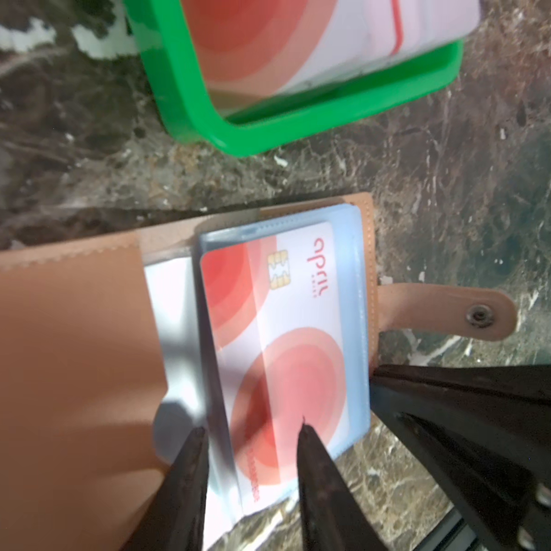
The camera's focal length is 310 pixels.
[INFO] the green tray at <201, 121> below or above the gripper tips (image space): Above.
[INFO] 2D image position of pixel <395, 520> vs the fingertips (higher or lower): Lower.
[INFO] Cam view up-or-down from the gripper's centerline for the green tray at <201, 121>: Up.
